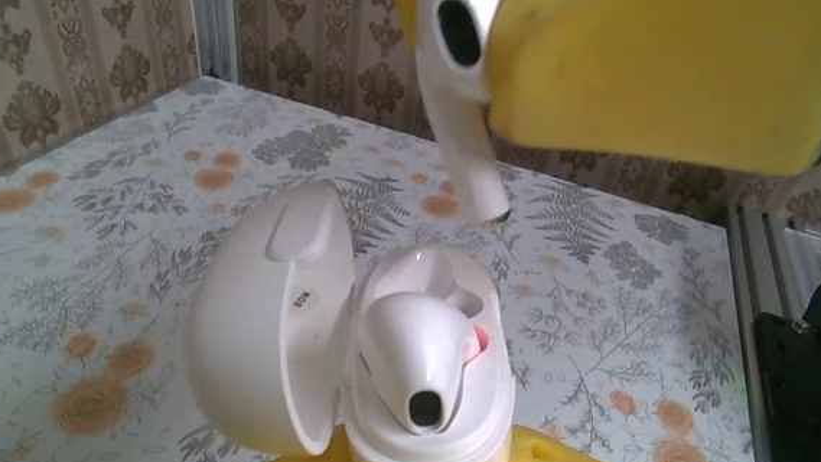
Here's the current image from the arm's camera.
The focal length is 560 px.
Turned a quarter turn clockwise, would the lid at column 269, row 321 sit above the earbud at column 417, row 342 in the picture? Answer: yes
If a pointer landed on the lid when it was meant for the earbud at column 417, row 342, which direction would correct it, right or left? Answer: right
